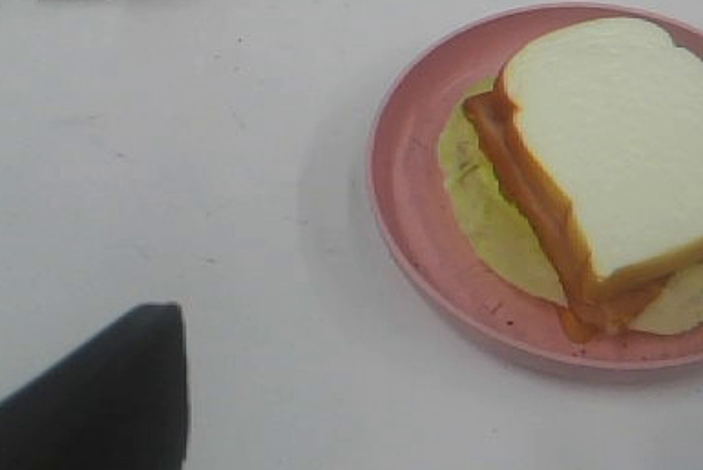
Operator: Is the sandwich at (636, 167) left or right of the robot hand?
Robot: right
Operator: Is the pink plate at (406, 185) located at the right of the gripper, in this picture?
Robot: No
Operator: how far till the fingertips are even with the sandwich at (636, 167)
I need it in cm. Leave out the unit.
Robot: 25
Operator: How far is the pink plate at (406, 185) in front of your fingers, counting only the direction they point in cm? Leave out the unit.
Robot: 29
